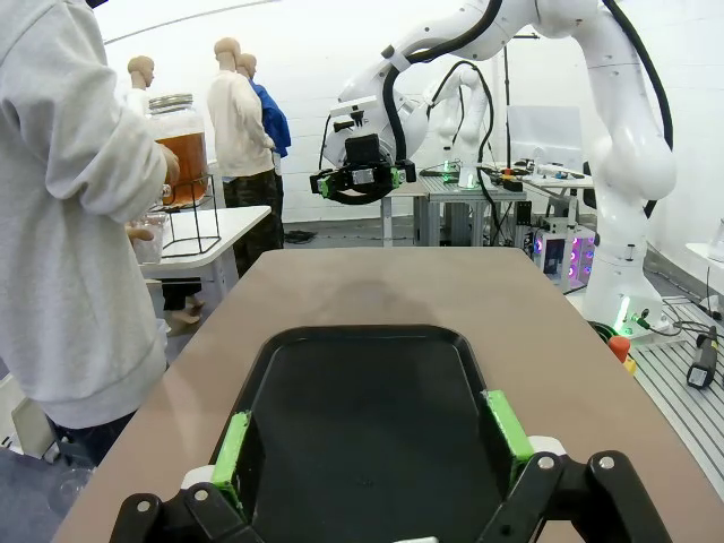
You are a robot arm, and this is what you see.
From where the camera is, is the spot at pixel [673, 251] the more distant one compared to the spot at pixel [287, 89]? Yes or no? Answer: No
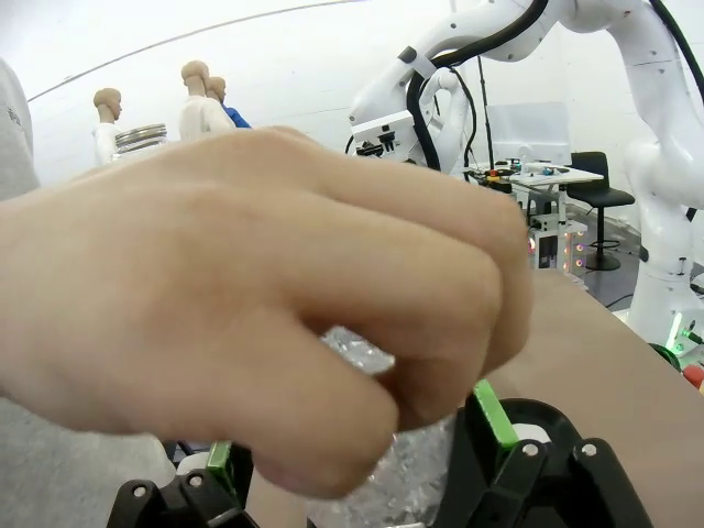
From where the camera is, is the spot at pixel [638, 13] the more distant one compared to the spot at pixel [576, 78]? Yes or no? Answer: No
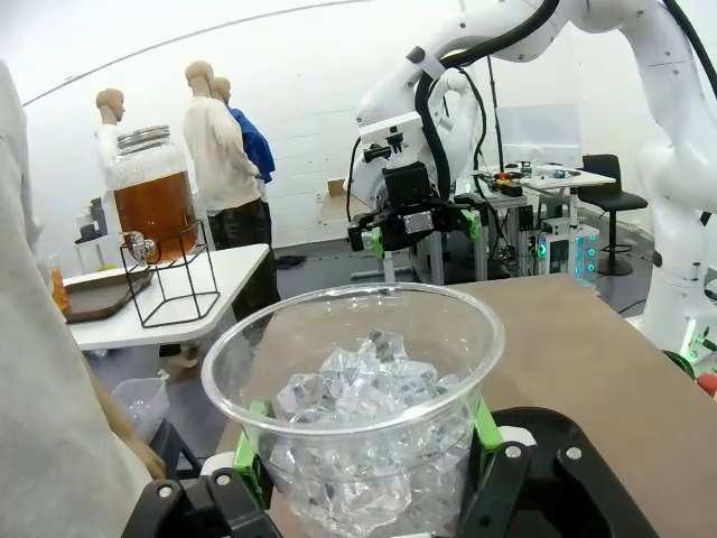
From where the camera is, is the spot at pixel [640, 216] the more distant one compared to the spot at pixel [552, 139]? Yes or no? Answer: Yes
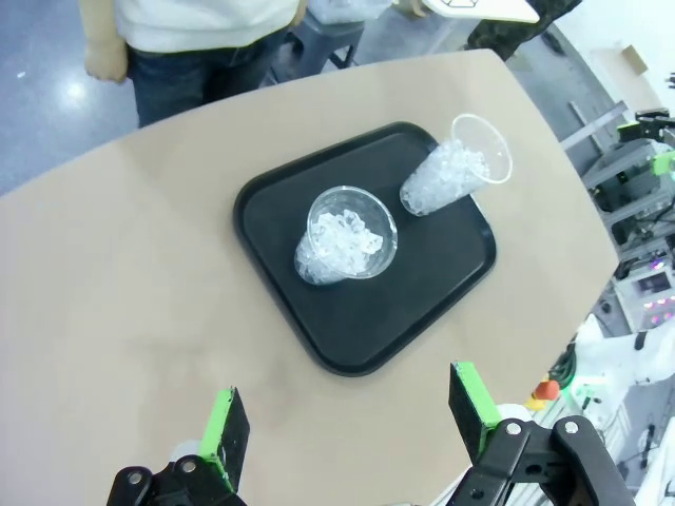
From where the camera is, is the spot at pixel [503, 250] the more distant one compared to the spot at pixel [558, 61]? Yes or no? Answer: No
